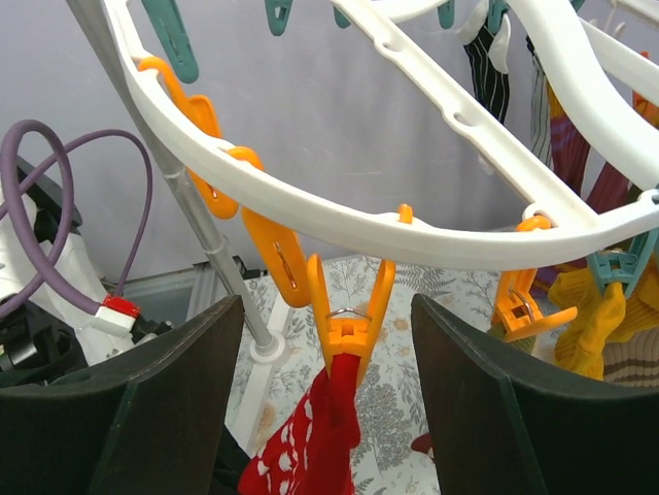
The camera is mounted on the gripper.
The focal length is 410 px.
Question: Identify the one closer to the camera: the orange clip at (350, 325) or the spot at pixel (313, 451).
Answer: The nearer one is the orange clip at (350, 325).

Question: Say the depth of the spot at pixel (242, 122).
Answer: 0.572 metres from the camera.

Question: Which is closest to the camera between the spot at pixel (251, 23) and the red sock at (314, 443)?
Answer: The red sock at (314, 443) is closer.

